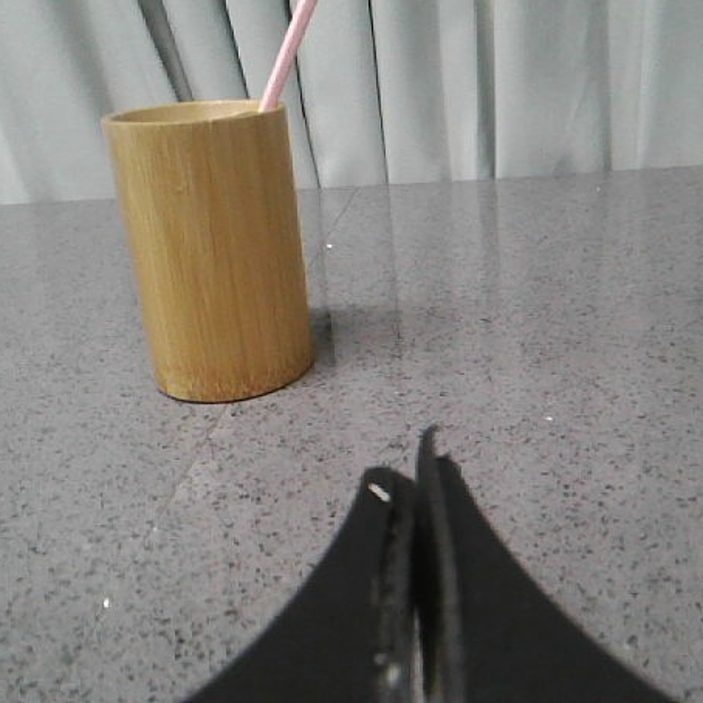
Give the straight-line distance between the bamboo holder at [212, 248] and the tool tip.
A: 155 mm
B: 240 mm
B
